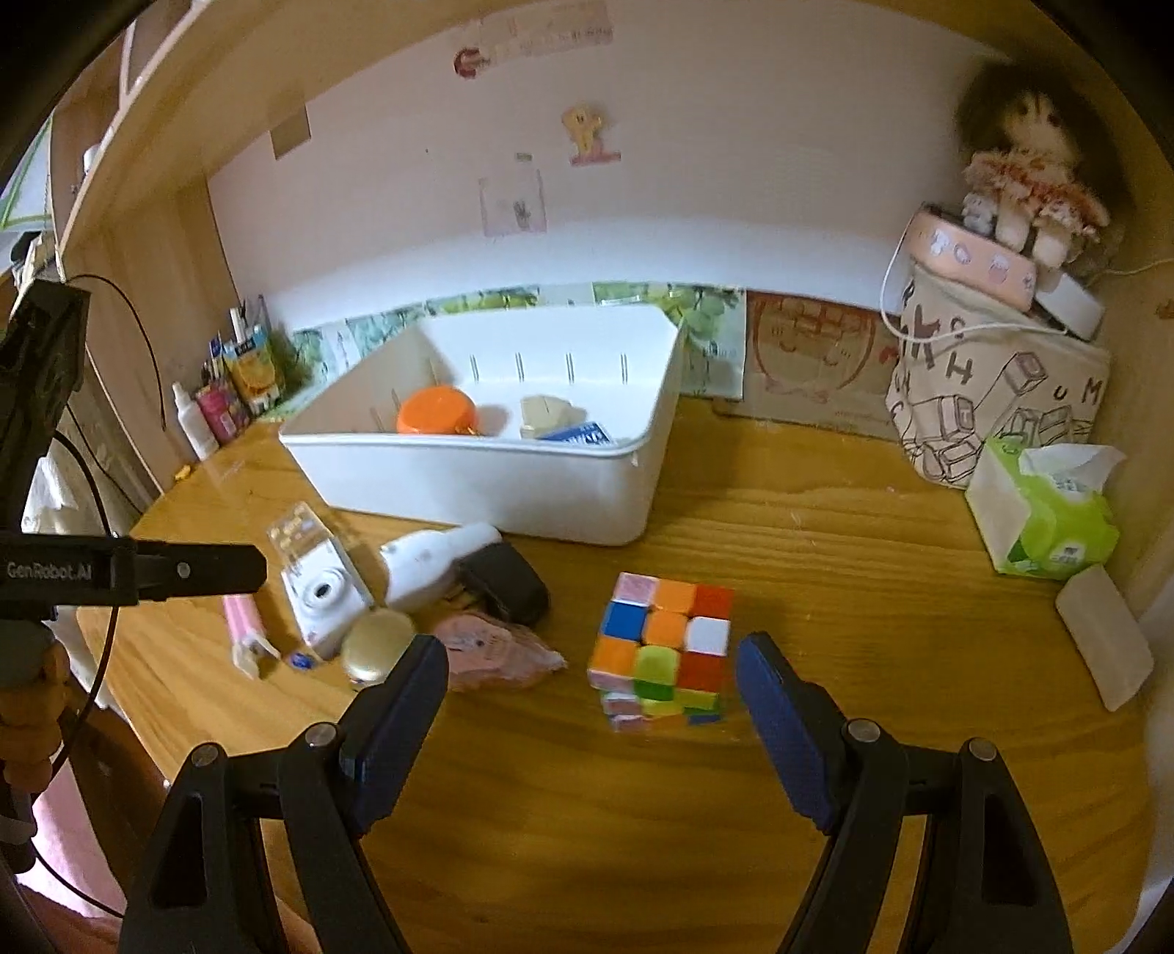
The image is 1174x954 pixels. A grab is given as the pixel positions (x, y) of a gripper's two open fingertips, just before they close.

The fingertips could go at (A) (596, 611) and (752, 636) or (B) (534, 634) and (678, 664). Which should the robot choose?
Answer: A

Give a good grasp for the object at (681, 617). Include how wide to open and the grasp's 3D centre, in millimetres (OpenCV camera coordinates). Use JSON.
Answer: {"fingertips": [[586, 653], [742, 678]], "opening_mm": 77, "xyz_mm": [33, 71, 209]}

